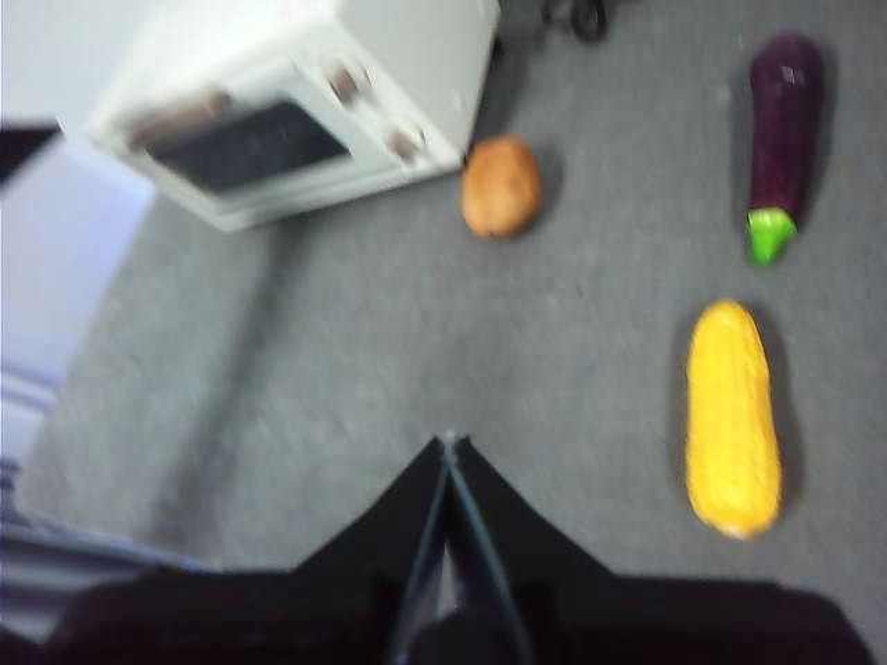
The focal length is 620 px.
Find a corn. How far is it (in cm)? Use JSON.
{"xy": [735, 474], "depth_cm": 31.8}
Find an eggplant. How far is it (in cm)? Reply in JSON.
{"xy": [786, 75], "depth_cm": 39.6}
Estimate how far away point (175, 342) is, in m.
0.75
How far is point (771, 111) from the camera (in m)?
0.39
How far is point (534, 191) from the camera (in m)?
0.49
